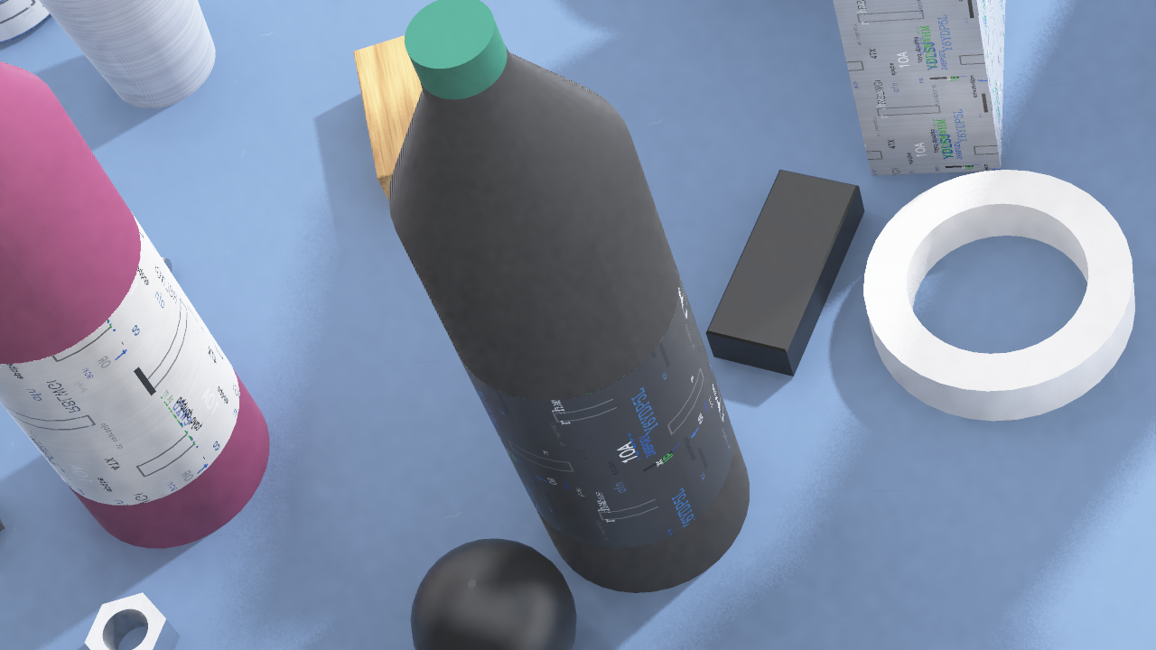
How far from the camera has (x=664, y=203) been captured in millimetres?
1112

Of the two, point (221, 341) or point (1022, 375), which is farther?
point (221, 341)

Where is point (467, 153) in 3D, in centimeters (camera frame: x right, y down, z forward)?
(-3.6, -5.6, 79.5)

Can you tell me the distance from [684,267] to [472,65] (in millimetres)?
335

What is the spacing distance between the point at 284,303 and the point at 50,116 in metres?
0.249

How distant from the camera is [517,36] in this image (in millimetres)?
1189

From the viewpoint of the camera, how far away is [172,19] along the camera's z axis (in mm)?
1174

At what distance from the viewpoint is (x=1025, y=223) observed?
1048 millimetres

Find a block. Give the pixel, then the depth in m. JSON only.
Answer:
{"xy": [786, 272], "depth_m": 1.050}

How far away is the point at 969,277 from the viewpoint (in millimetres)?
1052

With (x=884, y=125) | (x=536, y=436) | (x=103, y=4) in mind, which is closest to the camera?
(x=536, y=436)

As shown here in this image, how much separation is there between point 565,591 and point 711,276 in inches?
7.31

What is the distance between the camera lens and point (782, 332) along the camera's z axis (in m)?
1.033

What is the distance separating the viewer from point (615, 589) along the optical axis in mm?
1007

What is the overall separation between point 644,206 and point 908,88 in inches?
9.25

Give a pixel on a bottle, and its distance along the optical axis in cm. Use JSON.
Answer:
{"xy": [565, 306], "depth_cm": 83.3}

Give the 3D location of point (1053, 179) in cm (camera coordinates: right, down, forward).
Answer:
(20.4, -6.3, 104.1)

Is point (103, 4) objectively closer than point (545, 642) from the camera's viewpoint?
No

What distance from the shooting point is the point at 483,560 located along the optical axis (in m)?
0.955
